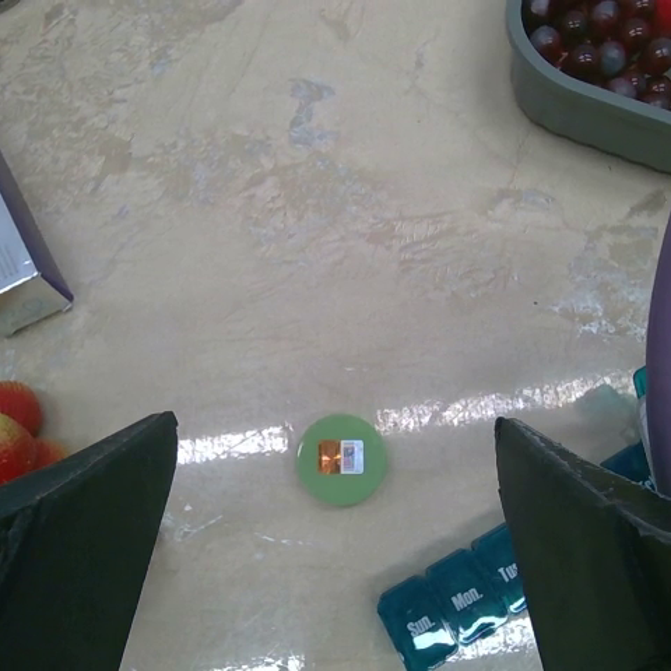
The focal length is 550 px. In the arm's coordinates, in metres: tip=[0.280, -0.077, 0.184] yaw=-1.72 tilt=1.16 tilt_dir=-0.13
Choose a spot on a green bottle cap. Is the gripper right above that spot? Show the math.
Green bottle cap: pixel (341, 457)
Where the gripper would land: (354, 475)
Offset right in the image: about -0.007 m
Offset up in the image: about 0.009 m
Image right, in the arm's axes = (cos(yaw), sin(yaw)) = (cos(-1.72), sin(-1.72)) = (-0.149, -0.989)
Image up, in the arm's axes = (-sin(yaw), cos(yaw)) = (0.989, -0.149)
Move = offset right * image right + offset up * image up = -0.007 * (-0.149, -0.989) + 0.009 * (0.989, -0.149) = (0.010, 0.006) m
Target = tip + move = (0.280, -0.077) + (0.010, 0.006) = (0.290, -0.071) m
Distance to move = sqrt(0.010^2 + 0.006^2) = 0.012 m
Lined up (within 0.02 m)? 0.012 < 0.02, so yes
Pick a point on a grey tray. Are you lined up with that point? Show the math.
Grey tray: pixel (636, 132)
Where the gripper would land: (354, 475)
Offset right in the image: about 0.170 m
Offset up in the image: about 0.197 m
Image right, in the arm's axes = (cos(yaw), sin(yaw)) = (cos(-1.72), sin(-1.72)) = (-0.149, -0.989)
Image up, in the arm's axes = (-sin(yaw), cos(yaw)) = (0.989, -0.149)
Move = offset right * image right + offset up * image up = 0.170 * (-0.149, -0.989) + 0.197 * (0.989, -0.149) = (0.170, -0.197) m
Target = tip + move = (0.280, -0.077) + (0.170, -0.197) = (0.450, -0.274) m
Distance to move = sqrt(0.170^2 + (-0.197)^2) = 0.260 m
Lined up (within 0.02 m)? 0.260 >= 0.02, so no
